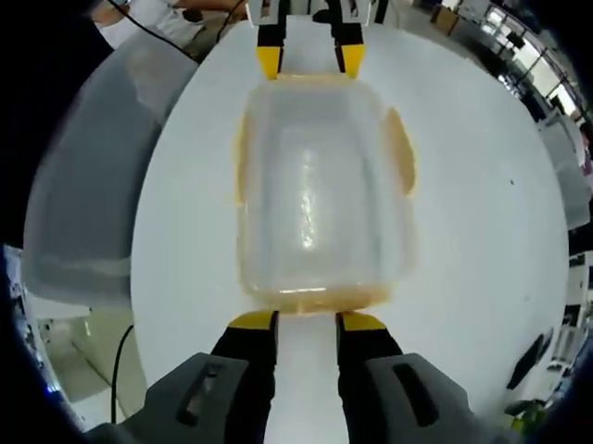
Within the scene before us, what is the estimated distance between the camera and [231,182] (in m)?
0.187

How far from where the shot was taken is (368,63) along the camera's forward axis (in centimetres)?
23.0

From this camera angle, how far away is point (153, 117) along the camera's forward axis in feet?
0.688

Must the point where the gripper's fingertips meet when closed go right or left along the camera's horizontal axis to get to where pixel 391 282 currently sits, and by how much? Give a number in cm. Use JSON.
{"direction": "right", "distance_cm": 7.0}

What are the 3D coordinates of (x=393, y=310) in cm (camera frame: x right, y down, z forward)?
(8.5, 8.1, 16.1)

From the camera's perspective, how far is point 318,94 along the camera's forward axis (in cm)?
21.0

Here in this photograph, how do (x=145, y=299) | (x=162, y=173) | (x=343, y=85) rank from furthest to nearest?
(x=343, y=85) > (x=162, y=173) > (x=145, y=299)

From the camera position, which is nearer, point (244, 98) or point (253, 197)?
point (253, 197)

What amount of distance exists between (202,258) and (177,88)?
0.309m

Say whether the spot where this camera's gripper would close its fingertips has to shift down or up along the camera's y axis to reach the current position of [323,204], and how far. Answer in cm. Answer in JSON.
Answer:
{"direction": "up", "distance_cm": 7.4}

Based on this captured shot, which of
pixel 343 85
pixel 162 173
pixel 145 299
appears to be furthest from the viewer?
pixel 343 85

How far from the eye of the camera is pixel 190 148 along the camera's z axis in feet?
0.648

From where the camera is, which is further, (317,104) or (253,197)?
(317,104)

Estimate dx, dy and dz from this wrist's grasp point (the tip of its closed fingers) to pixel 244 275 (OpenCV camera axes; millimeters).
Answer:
(-66, -10, 41)

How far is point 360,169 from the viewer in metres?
0.188

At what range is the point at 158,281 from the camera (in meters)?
0.166

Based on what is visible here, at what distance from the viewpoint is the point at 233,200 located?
7.20 inches

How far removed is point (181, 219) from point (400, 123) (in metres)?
0.281

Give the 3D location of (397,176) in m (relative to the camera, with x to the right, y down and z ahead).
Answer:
(0.098, -0.052, 0.187)

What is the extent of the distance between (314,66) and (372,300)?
0.318 m

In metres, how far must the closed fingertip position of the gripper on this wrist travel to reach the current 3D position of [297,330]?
0.053

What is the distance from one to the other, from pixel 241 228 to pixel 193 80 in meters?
0.292

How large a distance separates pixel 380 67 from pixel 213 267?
1.219 ft

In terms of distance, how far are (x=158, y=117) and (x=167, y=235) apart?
211 millimetres

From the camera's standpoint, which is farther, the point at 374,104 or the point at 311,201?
the point at 374,104

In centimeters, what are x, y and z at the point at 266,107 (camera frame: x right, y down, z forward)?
(-4.6, -14.4, 20.6)

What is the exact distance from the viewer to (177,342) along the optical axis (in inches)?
5.99
